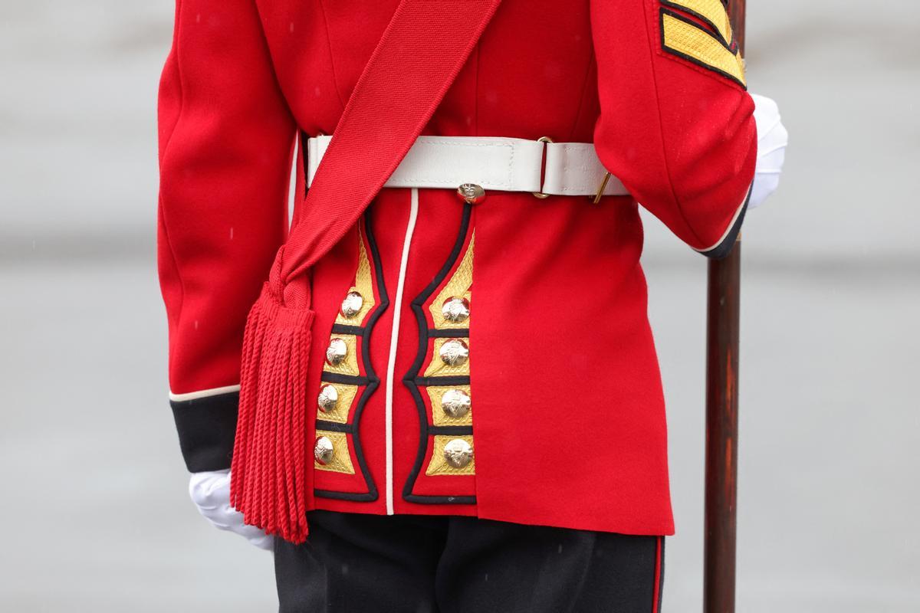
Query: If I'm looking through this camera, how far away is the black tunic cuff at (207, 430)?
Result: 2024 millimetres.
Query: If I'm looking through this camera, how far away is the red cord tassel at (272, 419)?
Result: 1869 millimetres.
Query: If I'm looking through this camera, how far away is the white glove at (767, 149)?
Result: 1906 millimetres.
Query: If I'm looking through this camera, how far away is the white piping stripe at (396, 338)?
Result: 1822 millimetres.
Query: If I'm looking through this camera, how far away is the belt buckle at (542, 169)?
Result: 1811 millimetres.
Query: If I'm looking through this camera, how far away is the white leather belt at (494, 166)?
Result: 1813 millimetres.
